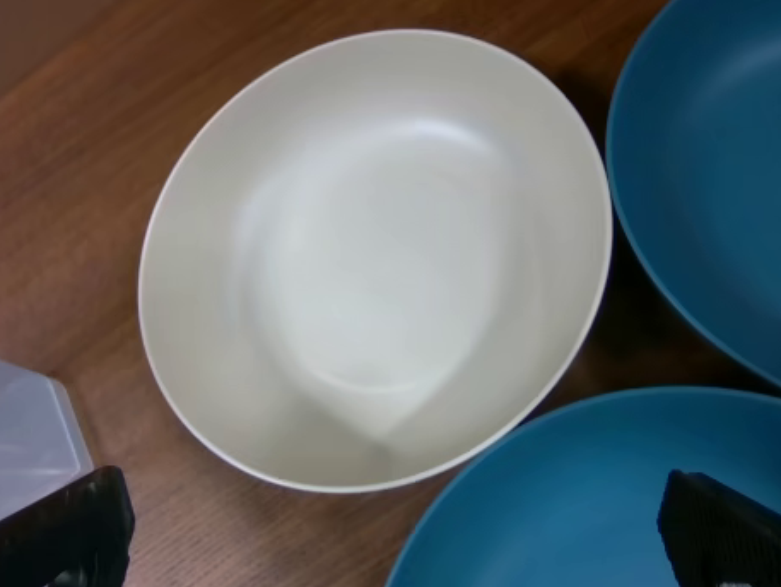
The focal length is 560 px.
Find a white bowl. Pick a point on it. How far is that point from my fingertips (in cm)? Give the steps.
Where the fingertips would meet: pixel (409, 496), depth ≈ 9.5 cm
White bowl: pixel (378, 237), depth ≈ 27.7 cm
Forward = object depth − fingertip depth = 27.7 − 9.5 = 18.2 cm
Right of the fingertips ≈ -1.6 cm
Down from the fingertips ≈ -6.2 cm
Total distance = √(forward² + right² + down²) = √(18.2² + (-1.6)² + (-6.2)²) = 19.3 cm
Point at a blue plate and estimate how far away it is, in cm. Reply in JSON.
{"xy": [535, 531], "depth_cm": 20.6}
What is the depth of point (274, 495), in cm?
24.9
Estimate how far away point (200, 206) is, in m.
0.27
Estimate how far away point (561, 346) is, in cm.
19.8
